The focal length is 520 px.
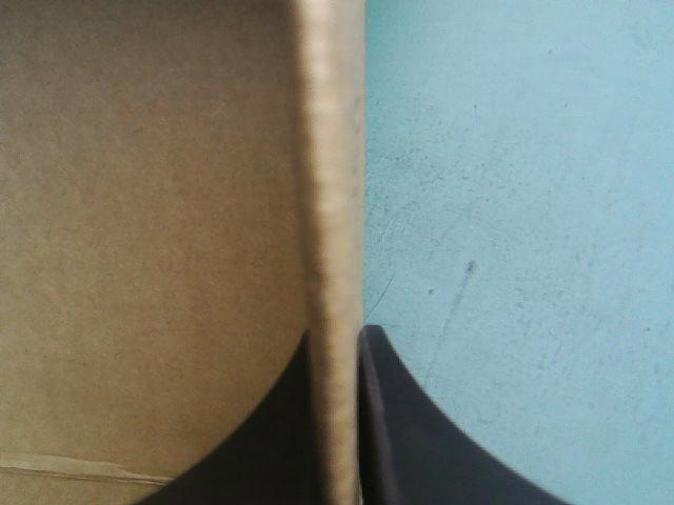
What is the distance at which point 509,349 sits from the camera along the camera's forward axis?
0.387 metres

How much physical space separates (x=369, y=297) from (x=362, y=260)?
30 mm

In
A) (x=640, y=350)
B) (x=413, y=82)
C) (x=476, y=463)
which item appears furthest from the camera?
(x=413, y=82)

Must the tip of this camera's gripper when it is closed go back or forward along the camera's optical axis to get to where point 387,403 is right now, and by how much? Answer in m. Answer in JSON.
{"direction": "back", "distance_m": 0.036}

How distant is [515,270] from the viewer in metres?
0.407

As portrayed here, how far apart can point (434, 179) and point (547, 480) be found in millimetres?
235

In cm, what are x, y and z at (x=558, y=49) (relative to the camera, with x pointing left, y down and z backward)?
(-20.1, -16.1, -47.4)

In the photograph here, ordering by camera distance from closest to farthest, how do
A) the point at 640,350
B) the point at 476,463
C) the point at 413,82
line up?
the point at 476,463, the point at 640,350, the point at 413,82

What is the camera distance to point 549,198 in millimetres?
426

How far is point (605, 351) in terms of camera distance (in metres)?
0.382

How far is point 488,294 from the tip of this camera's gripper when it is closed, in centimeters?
30.3

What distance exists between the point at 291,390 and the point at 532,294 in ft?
1.144

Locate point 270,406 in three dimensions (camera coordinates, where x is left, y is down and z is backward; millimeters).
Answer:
(11, 29, -84)

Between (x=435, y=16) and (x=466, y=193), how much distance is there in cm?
18.3

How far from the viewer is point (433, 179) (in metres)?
0.437

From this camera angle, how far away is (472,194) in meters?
0.431

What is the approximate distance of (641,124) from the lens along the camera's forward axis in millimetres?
444

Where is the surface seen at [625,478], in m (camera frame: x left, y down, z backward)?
(-0.195, 0.169, -0.354)

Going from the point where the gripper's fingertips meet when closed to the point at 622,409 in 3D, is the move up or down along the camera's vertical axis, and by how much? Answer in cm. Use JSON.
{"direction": "down", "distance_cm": 9.6}

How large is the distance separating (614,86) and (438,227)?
0.671 ft

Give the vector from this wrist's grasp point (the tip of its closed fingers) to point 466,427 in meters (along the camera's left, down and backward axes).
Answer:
(-0.091, 0.109, -0.248)

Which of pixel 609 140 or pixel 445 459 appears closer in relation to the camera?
pixel 445 459

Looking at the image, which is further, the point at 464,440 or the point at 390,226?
the point at 390,226

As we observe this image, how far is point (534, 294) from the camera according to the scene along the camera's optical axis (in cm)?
39.9

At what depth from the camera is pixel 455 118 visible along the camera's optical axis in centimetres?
45.6

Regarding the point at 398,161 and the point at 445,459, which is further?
the point at 398,161

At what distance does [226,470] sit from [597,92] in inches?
19.02
